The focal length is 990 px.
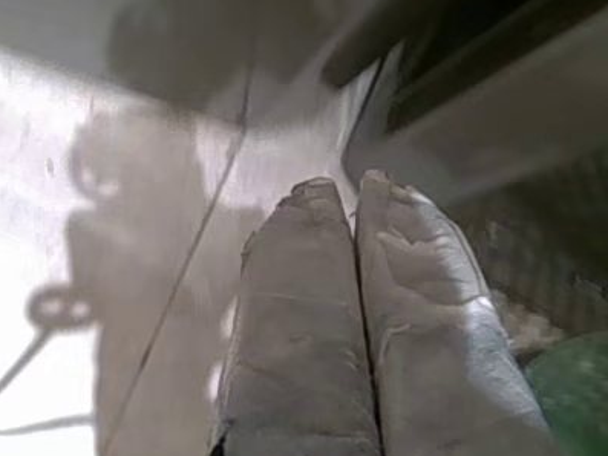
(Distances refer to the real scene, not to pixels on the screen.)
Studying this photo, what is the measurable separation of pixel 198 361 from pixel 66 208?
0.142 m

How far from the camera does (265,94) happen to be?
2.036ft

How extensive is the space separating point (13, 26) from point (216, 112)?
14.6 cm

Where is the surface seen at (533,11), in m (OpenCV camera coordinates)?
(0.103, -0.098, 0.454)

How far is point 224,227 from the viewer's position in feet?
2.358

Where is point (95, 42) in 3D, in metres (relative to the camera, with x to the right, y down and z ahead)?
(-0.129, -0.115, 0.610)

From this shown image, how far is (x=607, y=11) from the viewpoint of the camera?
15.68 inches

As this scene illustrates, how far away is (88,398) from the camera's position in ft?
2.226

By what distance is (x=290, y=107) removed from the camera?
0.658 m

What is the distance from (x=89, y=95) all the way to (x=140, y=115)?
0.126ft

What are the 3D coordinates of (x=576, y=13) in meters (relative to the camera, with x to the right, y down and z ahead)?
(0.113, -0.090, 0.419)

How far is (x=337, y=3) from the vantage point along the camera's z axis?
466mm

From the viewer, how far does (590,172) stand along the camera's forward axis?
0.488 metres

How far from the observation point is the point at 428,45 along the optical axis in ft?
1.871

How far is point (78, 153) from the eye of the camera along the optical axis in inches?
27.48
